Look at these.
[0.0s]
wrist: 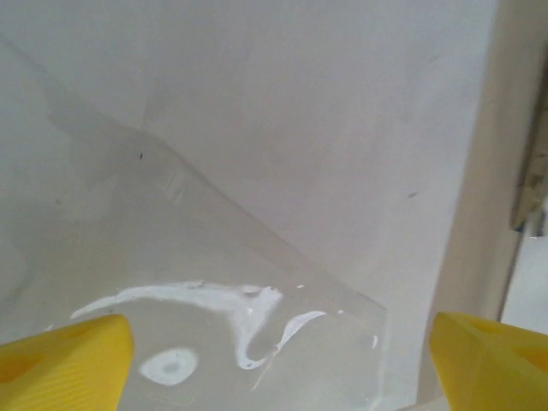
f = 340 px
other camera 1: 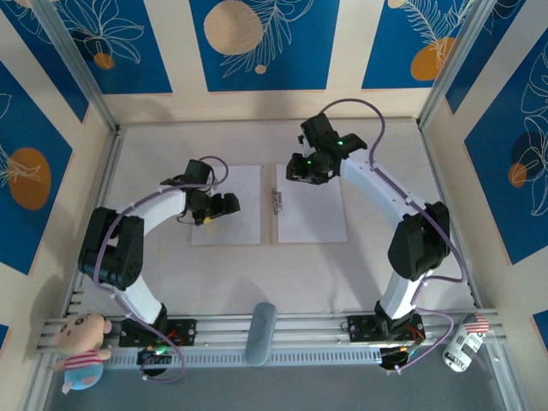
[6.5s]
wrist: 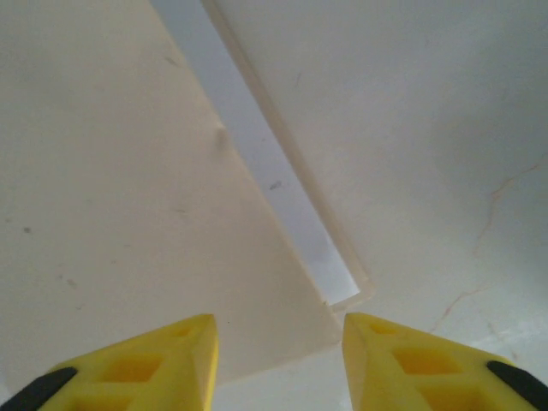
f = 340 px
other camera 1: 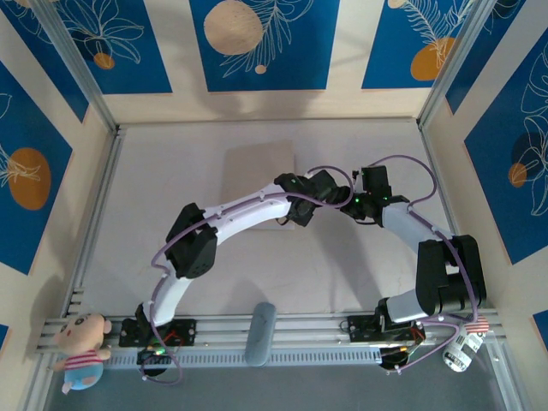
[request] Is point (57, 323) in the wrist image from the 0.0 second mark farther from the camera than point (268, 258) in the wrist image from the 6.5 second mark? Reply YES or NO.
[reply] NO.
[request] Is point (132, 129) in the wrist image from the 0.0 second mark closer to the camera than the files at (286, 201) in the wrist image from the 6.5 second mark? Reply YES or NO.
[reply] YES.
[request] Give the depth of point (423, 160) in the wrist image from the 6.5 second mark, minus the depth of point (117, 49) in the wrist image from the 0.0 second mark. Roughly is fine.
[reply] 7 centimeters.
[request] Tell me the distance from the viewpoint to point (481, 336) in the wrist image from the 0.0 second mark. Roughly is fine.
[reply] 7 centimeters.
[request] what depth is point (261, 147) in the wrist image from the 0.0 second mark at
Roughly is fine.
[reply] 12 centimeters.
